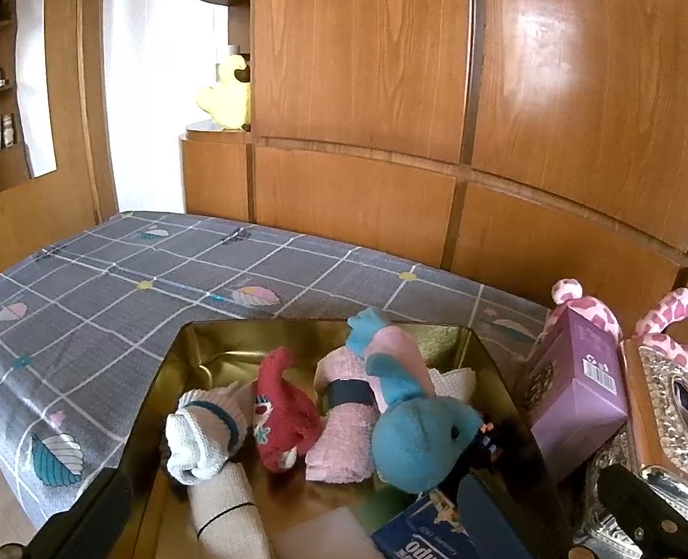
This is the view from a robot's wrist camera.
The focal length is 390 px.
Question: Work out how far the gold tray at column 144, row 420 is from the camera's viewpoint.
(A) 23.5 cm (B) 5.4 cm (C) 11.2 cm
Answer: A

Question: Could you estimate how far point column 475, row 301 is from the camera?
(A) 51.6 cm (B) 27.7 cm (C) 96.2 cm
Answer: A

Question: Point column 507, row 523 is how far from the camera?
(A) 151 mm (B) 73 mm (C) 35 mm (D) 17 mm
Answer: B

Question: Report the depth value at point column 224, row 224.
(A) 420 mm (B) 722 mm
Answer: B

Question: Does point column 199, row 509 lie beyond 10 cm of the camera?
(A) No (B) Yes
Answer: B

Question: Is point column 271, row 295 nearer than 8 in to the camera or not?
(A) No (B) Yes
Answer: A

